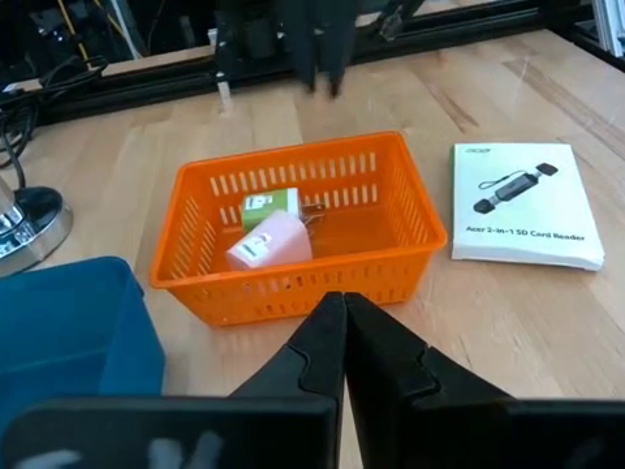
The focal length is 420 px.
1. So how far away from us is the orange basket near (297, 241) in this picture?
25.2 centimeters
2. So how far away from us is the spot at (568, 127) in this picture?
36.6 centimeters
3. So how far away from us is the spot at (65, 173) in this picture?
41.8 centimeters
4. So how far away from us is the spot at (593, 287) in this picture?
24.4 centimeters
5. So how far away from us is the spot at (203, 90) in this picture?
51.4 centimeters
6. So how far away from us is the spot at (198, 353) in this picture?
24.5 centimeters
